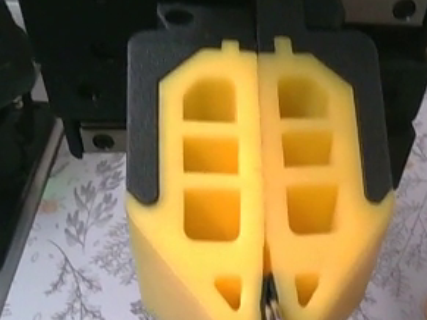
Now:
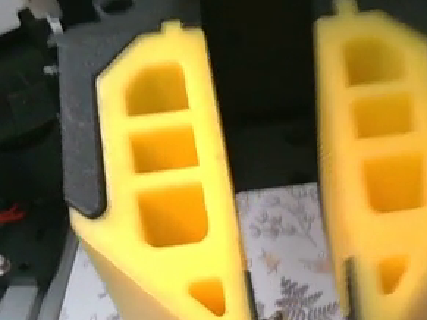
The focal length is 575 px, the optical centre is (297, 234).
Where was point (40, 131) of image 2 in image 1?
out of view
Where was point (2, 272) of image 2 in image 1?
out of view
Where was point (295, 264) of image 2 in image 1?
hidden
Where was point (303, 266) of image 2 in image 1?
hidden
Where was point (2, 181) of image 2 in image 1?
out of view
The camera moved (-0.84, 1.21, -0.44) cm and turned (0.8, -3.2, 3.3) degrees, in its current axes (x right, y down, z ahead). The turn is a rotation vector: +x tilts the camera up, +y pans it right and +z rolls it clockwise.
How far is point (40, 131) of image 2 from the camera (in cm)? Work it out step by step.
Same point in image 1: out of view, so can't triangulate
Depth ≈ 41.4 cm
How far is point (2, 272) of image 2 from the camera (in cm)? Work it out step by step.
Same point in image 1: out of view, so can't triangulate
Depth ≈ 41.5 cm
